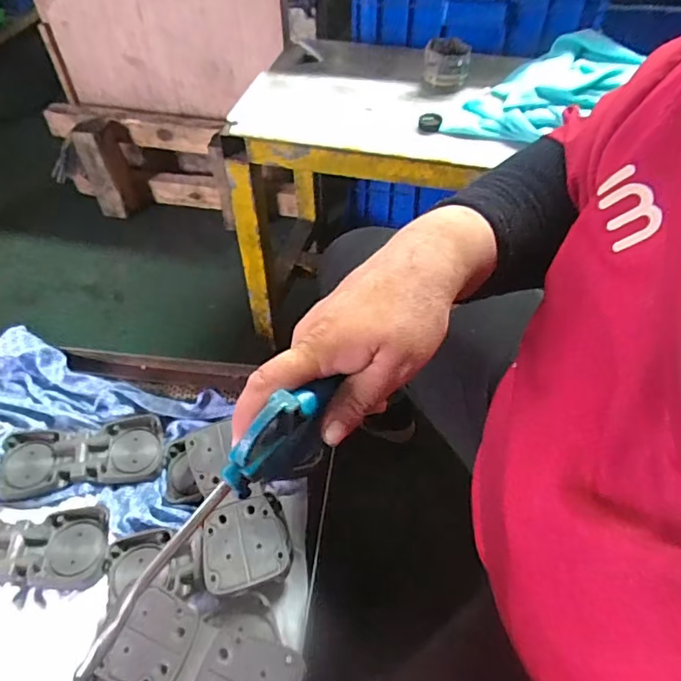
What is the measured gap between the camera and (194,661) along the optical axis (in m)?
0.61

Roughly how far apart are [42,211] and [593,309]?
2201mm

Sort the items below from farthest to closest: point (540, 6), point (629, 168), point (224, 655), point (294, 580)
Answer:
point (540, 6)
point (294, 580)
point (224, 655)
point (629, 168)

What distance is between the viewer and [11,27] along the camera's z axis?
199.0cm

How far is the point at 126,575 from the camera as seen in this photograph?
0.68 metres

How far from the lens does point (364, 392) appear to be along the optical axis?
0.912ft

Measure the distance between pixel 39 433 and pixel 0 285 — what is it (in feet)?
1.88

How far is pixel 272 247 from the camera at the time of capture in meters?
1.42

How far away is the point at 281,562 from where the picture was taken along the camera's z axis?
2.219 feet

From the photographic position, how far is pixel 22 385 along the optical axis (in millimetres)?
898

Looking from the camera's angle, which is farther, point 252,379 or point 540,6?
point 540,6

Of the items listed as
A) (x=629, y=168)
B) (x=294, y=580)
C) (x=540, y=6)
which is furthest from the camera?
(x=540, y=6)

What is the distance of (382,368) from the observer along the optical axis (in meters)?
0.28

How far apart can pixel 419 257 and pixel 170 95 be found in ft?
3.95

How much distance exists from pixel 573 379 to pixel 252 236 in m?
0.63

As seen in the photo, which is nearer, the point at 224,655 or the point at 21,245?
the point at 224,655

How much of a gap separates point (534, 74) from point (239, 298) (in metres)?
0.76

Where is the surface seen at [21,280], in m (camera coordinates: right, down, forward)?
(-0.754, -0.142, 1.238)

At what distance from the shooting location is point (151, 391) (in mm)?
897

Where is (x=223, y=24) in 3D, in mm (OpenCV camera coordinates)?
(-256, -691, 1137)

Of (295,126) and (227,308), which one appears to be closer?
(295,126)

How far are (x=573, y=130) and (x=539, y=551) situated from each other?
27.2 centimetres

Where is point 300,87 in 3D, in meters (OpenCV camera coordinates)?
(-0.059, -0.370, 0.770)
